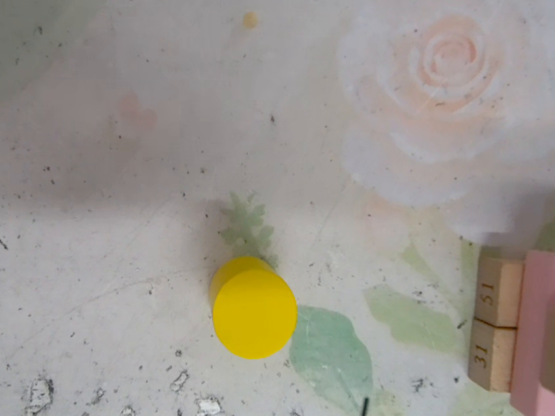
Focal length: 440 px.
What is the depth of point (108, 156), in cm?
17.8
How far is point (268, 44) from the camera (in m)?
0.181
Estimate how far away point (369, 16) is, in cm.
18.4
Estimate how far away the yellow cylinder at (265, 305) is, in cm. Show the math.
Actual span ≈ 2.9 cm
Endpoints: (212, 312), (295, 302)
Span in the image = sqrt((295 - 212)^2 + (312 - 302)^2) = 84 px
Distance = focal length * actual span / span in the image = 440 * 2.9 / 84 = 15.2 cm
